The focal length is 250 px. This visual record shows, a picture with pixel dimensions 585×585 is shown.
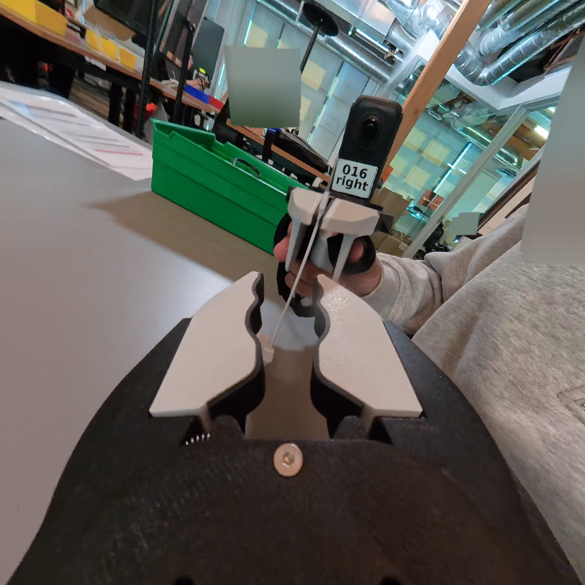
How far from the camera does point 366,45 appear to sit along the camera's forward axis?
4.582m

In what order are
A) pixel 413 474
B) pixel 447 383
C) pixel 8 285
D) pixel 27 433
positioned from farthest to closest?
pixel 8 285, pixel 27 433, pixel 447 383, pixel 413 474

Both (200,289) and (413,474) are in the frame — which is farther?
(200,289)

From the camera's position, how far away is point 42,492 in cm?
11.1

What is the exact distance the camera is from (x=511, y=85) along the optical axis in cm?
317.2

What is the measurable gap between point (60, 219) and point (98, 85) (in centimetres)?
636.7

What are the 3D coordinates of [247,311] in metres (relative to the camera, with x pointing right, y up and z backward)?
(-0.018, -0.007, -0.097)

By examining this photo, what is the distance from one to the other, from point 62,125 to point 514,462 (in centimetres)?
76.6

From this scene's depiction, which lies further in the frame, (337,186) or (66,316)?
(337,186)

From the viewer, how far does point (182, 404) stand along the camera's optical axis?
6.5cm

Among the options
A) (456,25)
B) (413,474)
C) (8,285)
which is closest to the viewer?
(413,474)

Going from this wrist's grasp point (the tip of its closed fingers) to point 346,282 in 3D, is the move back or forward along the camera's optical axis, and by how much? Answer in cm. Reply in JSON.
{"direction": "forward", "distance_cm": 11.4}

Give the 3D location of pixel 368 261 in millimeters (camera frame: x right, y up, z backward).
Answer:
(60, 24, -193)

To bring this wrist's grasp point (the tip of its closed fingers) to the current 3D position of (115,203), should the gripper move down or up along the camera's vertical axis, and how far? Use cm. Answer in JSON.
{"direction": "up", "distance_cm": 11.1}

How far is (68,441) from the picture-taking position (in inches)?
5.04

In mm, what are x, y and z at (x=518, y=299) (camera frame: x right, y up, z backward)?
(190, -6, -206)

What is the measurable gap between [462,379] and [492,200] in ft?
16.480

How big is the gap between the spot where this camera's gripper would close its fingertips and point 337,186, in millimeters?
155

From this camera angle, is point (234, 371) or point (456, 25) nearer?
point (234, 371)

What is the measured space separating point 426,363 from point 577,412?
0.166m

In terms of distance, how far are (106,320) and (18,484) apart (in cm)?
10.7

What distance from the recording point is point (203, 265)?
31.0 cm

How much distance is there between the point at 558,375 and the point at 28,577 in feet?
0.849

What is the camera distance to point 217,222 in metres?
0.419

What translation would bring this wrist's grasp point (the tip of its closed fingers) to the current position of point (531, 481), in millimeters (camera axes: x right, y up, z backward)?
(145, -123, -3)

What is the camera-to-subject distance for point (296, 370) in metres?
0.243

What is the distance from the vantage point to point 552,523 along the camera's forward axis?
136 millimetres
